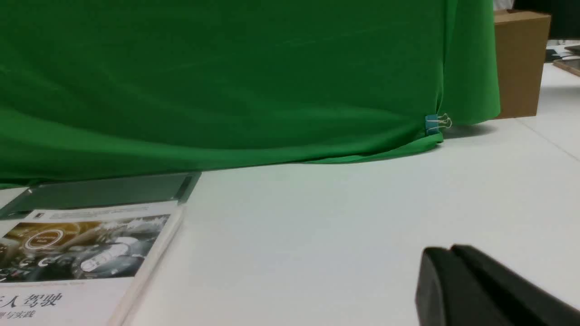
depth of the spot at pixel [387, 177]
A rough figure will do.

Depth: 56 cm.

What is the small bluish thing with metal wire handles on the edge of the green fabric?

It is a binder clip.

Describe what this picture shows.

A white tabletop has a hanging green cloth across the back, a book with Chinese text at the left, a brown box at the back right, and a dark gripper part in the lower right corner.

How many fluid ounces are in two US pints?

There are 32 US fluid ounces in two US pints.

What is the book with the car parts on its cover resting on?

It is lying on the white table, partly over a dark green flat item.

